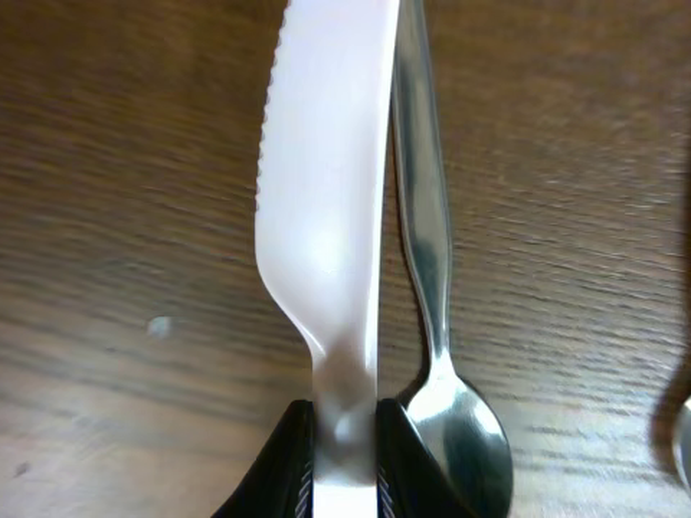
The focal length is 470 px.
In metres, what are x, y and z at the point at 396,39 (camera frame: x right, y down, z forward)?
(0.010, -0.042, 0.090)

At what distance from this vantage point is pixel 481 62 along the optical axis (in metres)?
0.092

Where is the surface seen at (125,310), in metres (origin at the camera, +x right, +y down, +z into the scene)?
(-0.050, 0.012, 0.106)

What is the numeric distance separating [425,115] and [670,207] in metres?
0.058

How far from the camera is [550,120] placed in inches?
3.75

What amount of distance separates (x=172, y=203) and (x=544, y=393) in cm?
9.7

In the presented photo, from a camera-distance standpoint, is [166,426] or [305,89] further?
[166,426]

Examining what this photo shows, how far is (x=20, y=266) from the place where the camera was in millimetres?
103

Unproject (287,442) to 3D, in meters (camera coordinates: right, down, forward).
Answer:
(-0.009, 0.029, 0.074)

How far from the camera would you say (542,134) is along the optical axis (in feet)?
0.315

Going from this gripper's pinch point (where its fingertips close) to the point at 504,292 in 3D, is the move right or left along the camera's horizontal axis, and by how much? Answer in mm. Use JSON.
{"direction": "right", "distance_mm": 36}

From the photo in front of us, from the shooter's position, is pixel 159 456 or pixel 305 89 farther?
pixel 159 456

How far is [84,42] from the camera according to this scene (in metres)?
0.091

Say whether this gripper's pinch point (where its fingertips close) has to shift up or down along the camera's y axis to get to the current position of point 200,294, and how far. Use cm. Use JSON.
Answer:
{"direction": "up", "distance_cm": 2.6}

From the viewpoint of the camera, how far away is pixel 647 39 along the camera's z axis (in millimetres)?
91

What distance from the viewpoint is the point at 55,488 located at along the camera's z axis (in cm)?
11.9

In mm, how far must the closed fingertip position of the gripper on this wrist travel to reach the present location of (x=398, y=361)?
22

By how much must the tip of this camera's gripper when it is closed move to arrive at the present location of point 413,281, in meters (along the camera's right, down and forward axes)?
(0.015, -0.029, 0.009)

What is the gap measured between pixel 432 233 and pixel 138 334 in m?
0.071

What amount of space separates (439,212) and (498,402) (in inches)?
1.98

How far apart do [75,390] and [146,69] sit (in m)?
0.076

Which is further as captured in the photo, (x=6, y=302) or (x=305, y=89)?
(x=6, y=302)

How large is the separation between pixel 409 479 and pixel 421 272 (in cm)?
5.0

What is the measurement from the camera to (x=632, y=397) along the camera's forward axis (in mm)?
114

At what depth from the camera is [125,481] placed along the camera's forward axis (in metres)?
0.119
